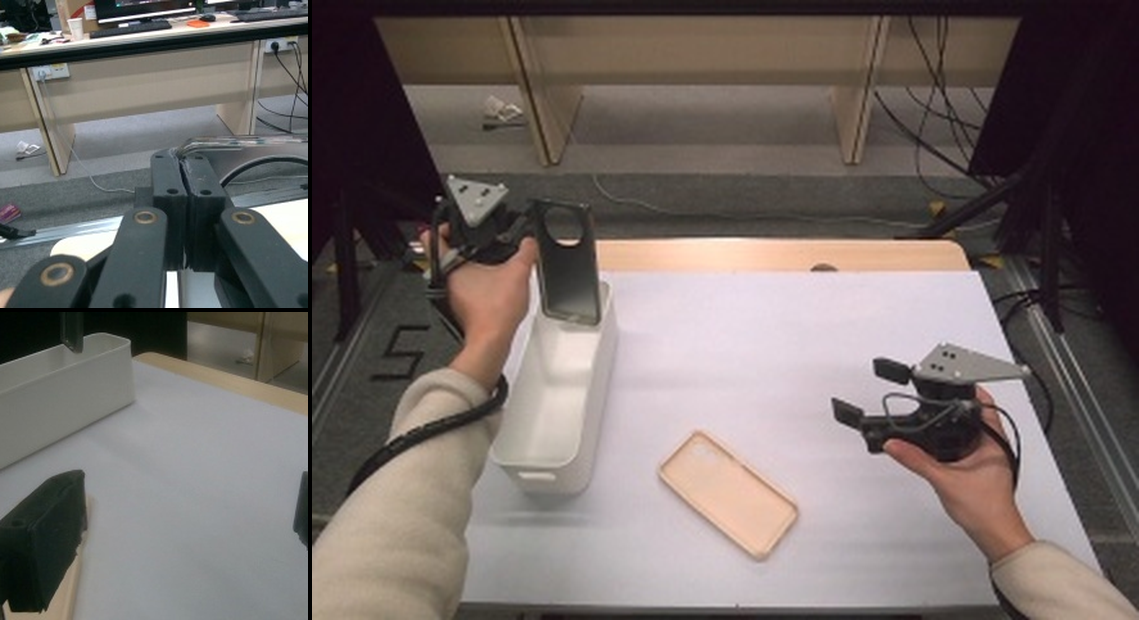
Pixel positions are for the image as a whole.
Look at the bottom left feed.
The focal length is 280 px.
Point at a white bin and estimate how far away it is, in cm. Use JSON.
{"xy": [23, 408], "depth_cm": 33.5}
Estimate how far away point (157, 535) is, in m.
0.263
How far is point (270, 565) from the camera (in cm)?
23.1
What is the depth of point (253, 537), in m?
0.253
